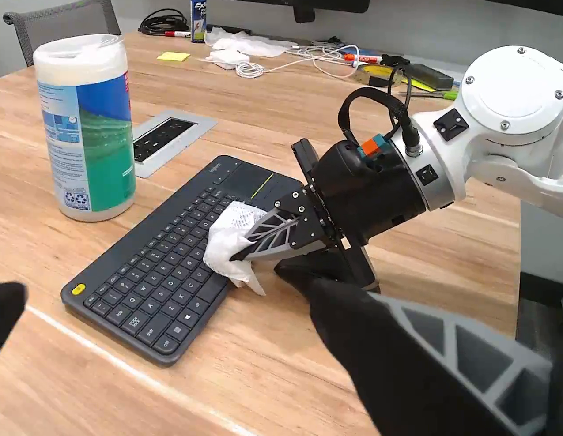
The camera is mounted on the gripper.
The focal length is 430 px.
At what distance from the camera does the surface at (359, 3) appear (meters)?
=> About 1.181 m from the camera.
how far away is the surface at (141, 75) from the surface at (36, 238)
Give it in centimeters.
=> About 65.1 cm apart.
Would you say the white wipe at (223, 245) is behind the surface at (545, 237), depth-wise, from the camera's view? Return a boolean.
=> false
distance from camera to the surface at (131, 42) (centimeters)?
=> Depth: 127.7 cm.
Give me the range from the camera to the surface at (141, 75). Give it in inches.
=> Depth: 39.2 in.
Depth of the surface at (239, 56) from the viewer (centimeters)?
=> About 111.4 cm from the camera.
